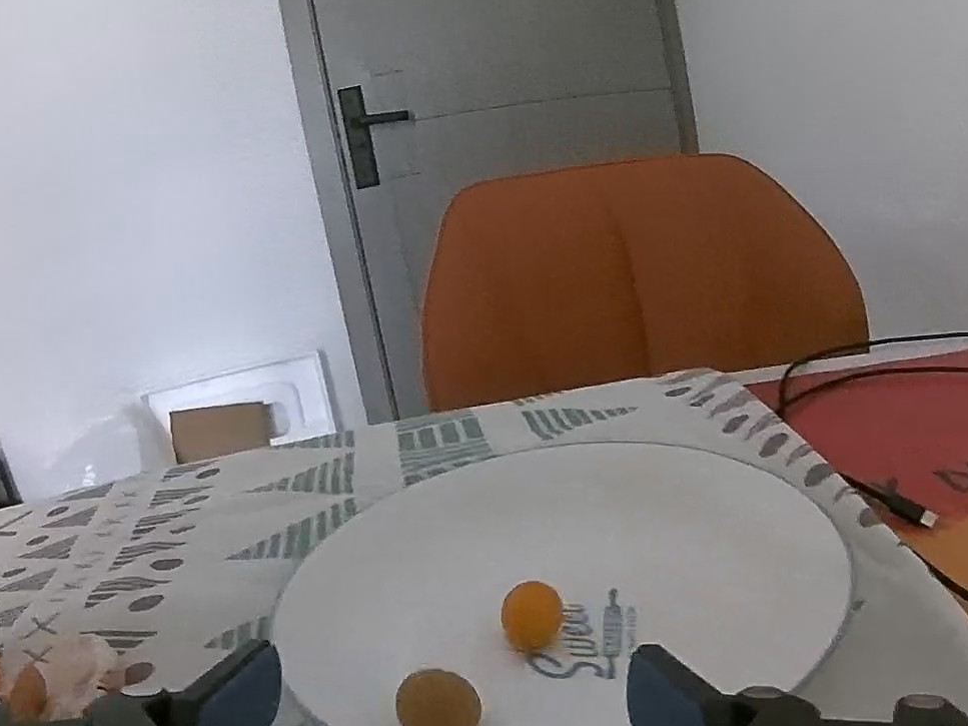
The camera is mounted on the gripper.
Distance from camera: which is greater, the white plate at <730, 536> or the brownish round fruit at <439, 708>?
The white plate

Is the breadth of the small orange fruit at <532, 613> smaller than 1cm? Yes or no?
No

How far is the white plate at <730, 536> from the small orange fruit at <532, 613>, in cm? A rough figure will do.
9cm

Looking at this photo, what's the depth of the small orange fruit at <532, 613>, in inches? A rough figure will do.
11in

